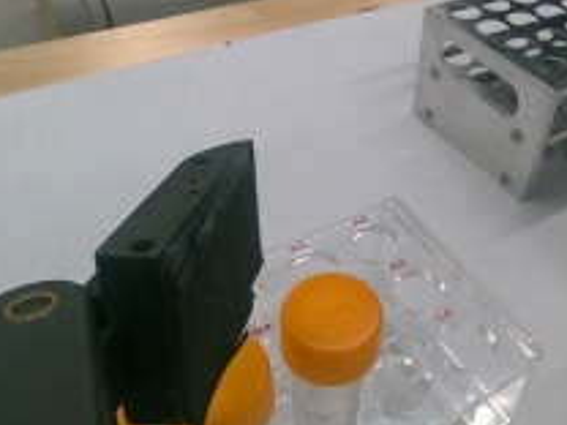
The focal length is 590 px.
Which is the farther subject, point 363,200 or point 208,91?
point 208,91

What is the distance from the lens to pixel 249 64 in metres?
0.424

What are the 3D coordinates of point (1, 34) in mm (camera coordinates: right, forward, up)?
(-854, 1958, 554)

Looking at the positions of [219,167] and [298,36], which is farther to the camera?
[298,36]

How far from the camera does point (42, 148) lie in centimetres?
36.4

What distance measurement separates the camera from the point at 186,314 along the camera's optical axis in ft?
0.243

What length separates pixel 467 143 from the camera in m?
0.335

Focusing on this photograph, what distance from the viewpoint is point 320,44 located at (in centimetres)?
44.3

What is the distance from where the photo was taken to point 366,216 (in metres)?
0.210

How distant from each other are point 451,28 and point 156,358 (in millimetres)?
287

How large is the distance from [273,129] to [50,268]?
0.145m

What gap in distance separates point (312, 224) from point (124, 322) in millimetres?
236

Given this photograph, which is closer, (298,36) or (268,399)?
(268,399)

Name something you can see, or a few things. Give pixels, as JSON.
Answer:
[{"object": "clear rack", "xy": [412, 347]}]

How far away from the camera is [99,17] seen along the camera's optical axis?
67.15 inches

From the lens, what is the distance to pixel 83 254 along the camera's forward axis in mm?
301

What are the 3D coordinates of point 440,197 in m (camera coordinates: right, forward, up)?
(0.086, 0.317, 0.008)

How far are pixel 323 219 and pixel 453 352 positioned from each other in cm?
14.9
